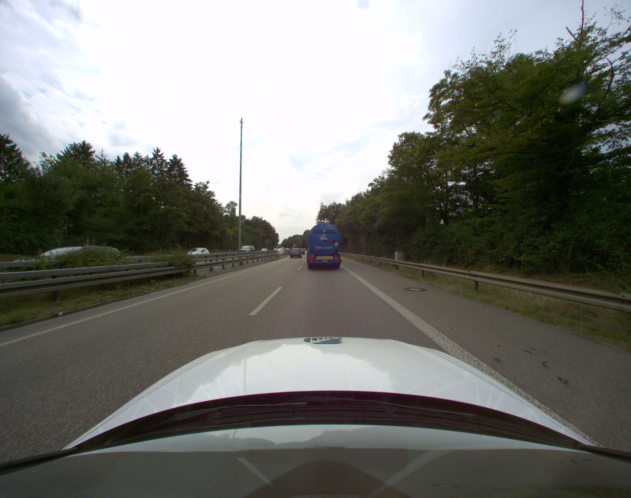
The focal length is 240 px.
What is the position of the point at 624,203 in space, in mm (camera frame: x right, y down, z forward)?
(8907, -1260, 6906)

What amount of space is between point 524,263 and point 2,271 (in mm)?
17284

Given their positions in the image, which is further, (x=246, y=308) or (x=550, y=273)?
(x=550, y=273)

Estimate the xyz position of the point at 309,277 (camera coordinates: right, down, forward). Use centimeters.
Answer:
(-58, 162, 1305)

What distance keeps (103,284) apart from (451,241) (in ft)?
56.1

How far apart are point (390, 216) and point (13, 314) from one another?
25.2m

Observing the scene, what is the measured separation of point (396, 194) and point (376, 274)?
7.44 m

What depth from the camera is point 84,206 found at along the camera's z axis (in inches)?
1220

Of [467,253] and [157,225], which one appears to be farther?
[157,225]

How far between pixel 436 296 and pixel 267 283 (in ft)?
22.5

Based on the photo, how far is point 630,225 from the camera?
7120 millimetres

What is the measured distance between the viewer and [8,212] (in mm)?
18057

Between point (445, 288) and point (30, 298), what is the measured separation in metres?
12.2

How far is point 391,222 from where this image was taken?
2331 centimetres

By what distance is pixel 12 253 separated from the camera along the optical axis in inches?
722

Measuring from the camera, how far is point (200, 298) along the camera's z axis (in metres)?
7.52

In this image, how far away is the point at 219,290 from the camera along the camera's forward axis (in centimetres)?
908

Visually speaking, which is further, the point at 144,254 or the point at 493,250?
the point at 493,250

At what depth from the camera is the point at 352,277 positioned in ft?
41.0

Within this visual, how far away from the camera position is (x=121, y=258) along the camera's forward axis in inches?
354

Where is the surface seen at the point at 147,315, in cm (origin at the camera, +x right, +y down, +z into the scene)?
(-409, 160, 559)

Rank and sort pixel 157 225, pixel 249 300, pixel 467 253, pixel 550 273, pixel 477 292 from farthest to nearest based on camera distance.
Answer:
pixel 157 225
pixel 467 253
pixel 550 273
pixel 477 292
pixel 249 300

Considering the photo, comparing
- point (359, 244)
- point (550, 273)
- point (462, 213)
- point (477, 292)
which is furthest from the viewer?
point (359, 244)
